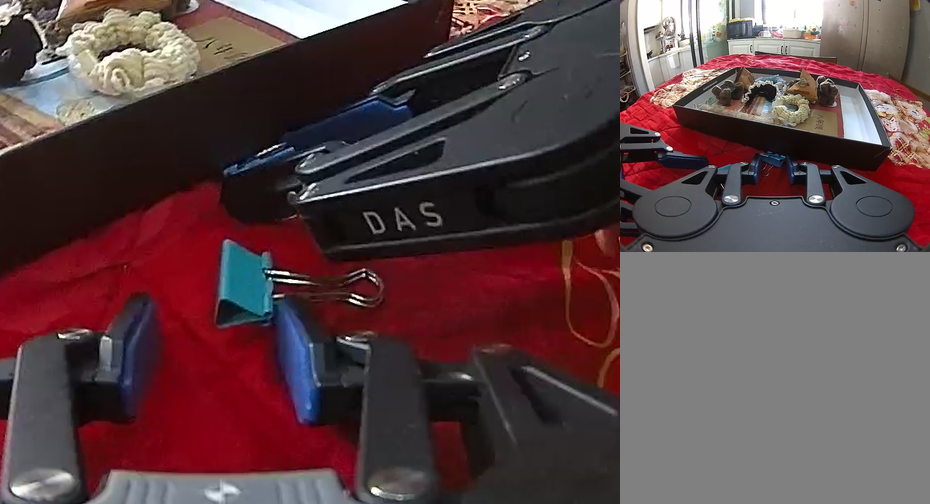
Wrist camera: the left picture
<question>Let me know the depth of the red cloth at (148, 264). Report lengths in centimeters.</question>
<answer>19.2 centimeters</answer>
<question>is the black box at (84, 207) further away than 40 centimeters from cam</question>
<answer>No</answer>
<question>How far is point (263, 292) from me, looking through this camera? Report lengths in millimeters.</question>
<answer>180 millimeters</answer>
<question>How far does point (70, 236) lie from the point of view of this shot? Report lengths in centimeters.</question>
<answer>19.2 centimeters</answer>
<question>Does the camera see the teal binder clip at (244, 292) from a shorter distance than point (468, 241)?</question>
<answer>No</answer>
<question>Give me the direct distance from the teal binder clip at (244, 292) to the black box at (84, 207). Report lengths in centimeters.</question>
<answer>6.2 centimeters</answer>
